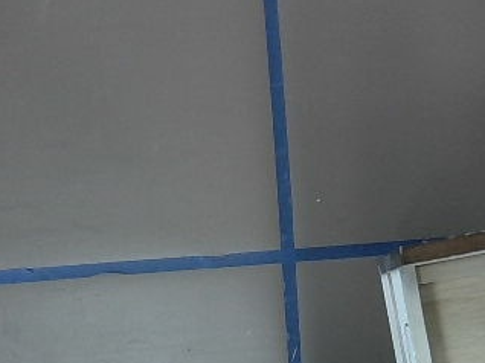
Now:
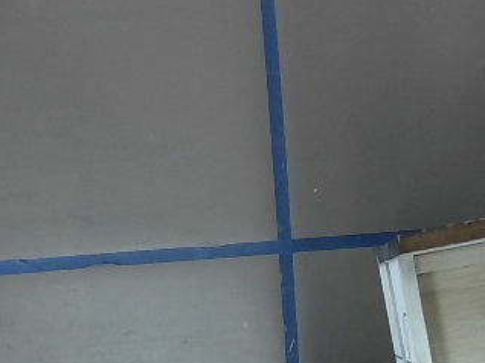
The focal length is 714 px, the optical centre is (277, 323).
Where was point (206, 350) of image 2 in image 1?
[210, 358]
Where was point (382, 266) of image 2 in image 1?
[384, 276]
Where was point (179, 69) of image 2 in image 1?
[184, 81]
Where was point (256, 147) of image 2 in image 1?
[260, 157]
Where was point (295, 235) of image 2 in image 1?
[298, 245]
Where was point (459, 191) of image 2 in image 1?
[461, 201]
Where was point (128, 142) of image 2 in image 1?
[134, 153]
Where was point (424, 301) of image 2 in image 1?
[426, 311]
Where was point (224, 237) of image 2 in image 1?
[228, 246]
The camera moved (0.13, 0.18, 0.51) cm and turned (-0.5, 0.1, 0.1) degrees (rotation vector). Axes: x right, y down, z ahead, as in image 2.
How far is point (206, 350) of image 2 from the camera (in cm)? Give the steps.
Same point in image 1: (210, 358)
Lens distortion: small
With the camera's turn undone = (210, 358) rotated by (0.5, -0.1, -0.1) degrees = (209, 352)
Shift in x = 209 - 206 = 3 px, too small to triangulate
Estimated depth ≈ 52.5 cm
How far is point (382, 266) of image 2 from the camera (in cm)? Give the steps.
Same point in image 1: (384, 276)
Lens distortion: small
With the camera's turn undone = (384, 276) rotated by (0.5, -0.1, -0.1) degrees = (383, 270)
Shift in y = 270 - 266 = 4 px, too small to triangulate
Estimated depth ≈ 39.2 cm
